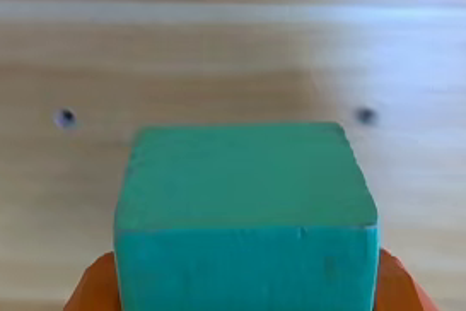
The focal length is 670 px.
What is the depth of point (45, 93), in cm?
15.0
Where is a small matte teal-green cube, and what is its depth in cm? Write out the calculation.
Pixel: (244, 265)
Opposite edges: (118, 274), (376, 270)
Size in the image = √((376 - 118)² + (274 - 270)²) = 258 px
Real size ≈ 4.0 cm
Depth = focal length · real size / size in the image = 670 · 4.0 / 258 = 10.4 cm
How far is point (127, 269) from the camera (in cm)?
10.6
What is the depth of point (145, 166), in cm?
11.9
